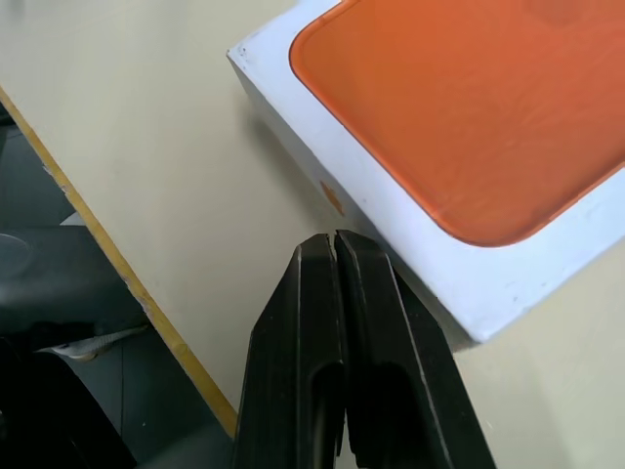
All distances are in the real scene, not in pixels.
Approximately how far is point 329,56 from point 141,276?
0.088 metres

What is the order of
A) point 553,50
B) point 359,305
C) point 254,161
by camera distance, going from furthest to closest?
point 254,161 → point 553,50 → point 359,305

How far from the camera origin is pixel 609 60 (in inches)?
3.47

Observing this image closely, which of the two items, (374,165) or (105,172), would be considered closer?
(374,165)

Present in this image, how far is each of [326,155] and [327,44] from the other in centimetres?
3.7

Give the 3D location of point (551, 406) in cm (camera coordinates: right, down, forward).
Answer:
(6.1, 4.3, 9.5)

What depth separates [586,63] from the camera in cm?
8.9

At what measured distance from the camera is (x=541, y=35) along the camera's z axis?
0.094 meters

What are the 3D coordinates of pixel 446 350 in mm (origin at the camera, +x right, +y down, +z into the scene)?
(22, 18, 61)

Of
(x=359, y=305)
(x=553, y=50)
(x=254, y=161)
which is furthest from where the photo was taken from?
(x=254, y=161)

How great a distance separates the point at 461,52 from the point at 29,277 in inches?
13.29

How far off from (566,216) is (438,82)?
43mm

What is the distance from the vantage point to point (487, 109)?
0.089 m

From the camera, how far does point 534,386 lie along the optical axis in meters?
0.096

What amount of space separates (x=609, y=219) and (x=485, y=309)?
0.105 feet

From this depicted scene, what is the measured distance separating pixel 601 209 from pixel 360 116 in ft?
0.177

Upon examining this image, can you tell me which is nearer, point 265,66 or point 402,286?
point 402,286

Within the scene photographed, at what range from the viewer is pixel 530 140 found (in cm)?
8.5

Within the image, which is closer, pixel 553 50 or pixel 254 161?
pixel 553 50

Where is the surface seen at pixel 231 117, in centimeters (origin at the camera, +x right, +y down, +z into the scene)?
(-2.8, -4.4, 14.5)

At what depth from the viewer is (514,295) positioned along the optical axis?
0.073 m

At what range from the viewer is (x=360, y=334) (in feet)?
0.198

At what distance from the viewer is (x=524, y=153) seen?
0.275 feet
